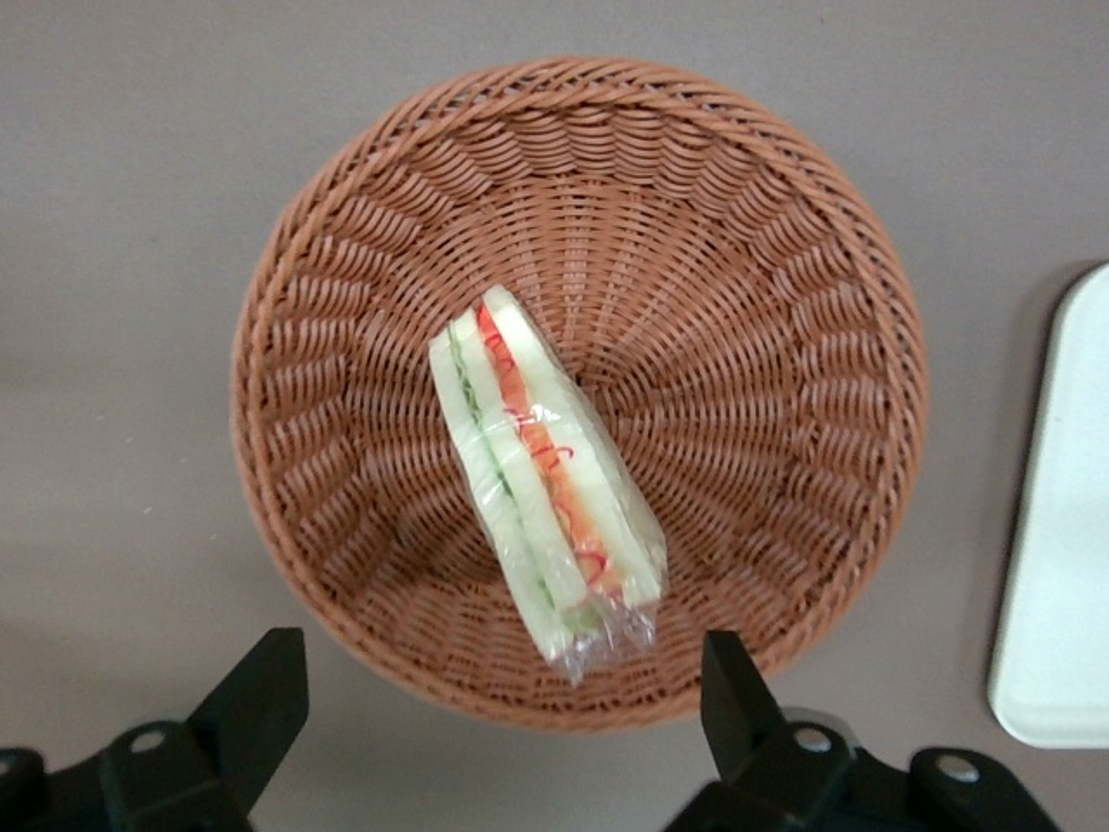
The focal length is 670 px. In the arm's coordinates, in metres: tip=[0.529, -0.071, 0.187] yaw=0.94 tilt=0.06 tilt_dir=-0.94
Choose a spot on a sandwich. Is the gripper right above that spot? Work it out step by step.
Sandwich: pixel (546, 479)
Going straight down, the gripper lands at: (527, 528)
Gap right in the picture: about 0.007 m
Gap up in the picture: about 0.015 m
Picture right, in the arm's axes = (cos(yaw), sin(yaw)) = (cos(0.94), sin(0.94)) = (0.590, 0.808)
Picture up, in the arm's axes = (-sin(yaw), cos(yaw)) = (-0.808, 0.590)
Move = gap right * picture right + gap up * picture up = 0.007 * (0.590, 0.808) + 0.015 * (-0.808, 0.590) = (-0.008, 0.015) m
Goal = tip + move = (0.529, -0.071) + (-0.008, 0.015) = (0.521, -0.056) m
Length of the move = sqrt((-0.008)^2 + 0.015^2) = 0.017 m
Lined up (within 0.02 m)? 0.017 < 0.02, so yes
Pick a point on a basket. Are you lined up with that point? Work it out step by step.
Basket: pixel (763, 295)
Going straight down, the gripper lands at: (527, 528)
Gap right in the picture: about 0.106 m
Gap up in the picture: about 0.076 m
Picture right, in the arm's axes = (cos(yaw), sin(yaw)) = (cos(0.94), sin(0.94)) = (0.590, 0.808)
Picture up, in the arm's axes = (-sin(yaw), cos(yaw)) = (-0.808, 0.590)
Move = gap right * picture right + gap up * picture up = 0.106 * (0.590, 0.808) + 0.076 * (-0.808, 0.590) = (0.001, 0.130) m
Goal = tip + move = (0.529, -0.071) + (0.001, 0.130) = (0.530, 0.059) m
Length of the move = sqrt(0.001^2 + 0.130^2) = 0.130 m
Lined up (within 0.02 m)? 0.130 >= 0.02, so no
